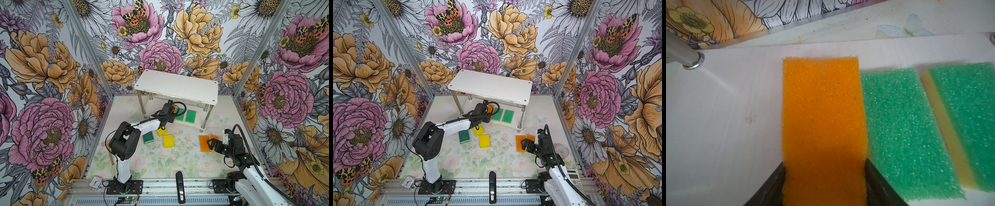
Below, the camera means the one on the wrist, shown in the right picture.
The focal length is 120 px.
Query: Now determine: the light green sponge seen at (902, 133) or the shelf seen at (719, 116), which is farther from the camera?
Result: the shelf
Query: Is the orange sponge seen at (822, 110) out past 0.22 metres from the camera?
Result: no
